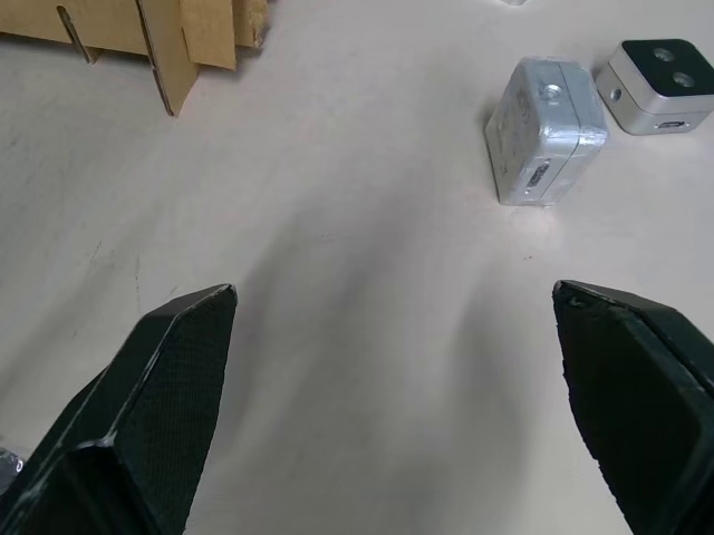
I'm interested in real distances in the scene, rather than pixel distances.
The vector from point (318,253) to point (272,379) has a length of 4.7 cm.
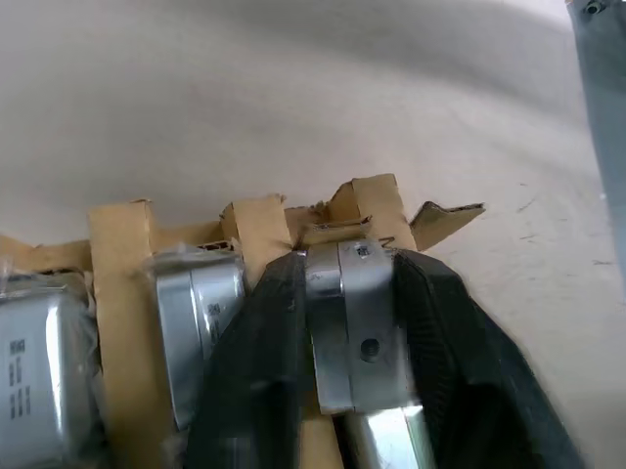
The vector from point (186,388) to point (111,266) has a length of 4.1 cm.
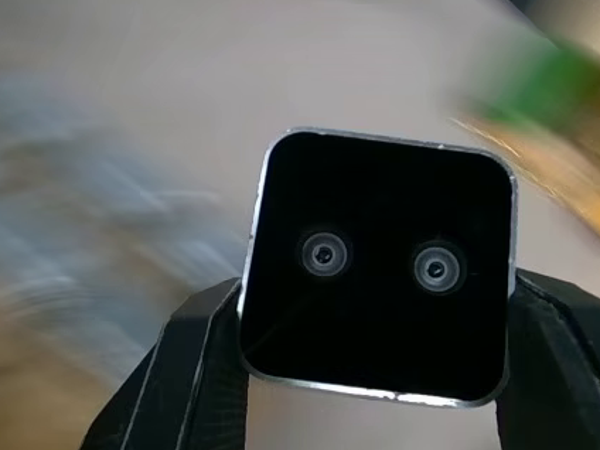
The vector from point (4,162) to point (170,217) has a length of 5.8 cm.
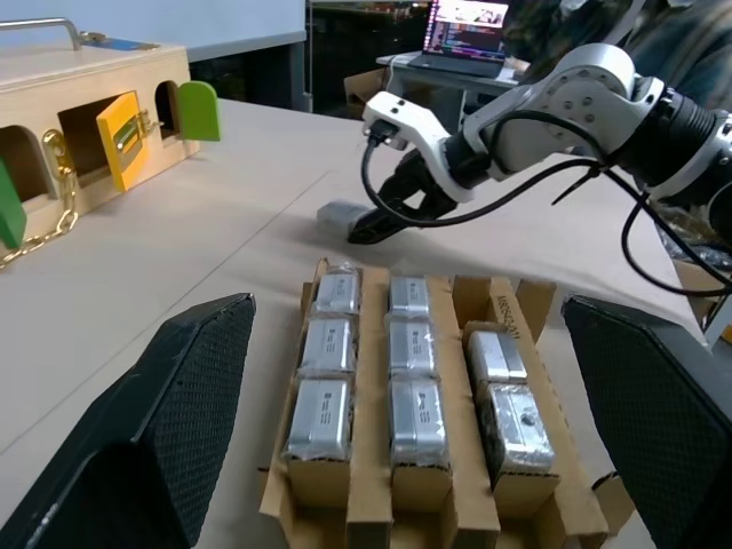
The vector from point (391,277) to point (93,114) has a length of 36.3 cm.
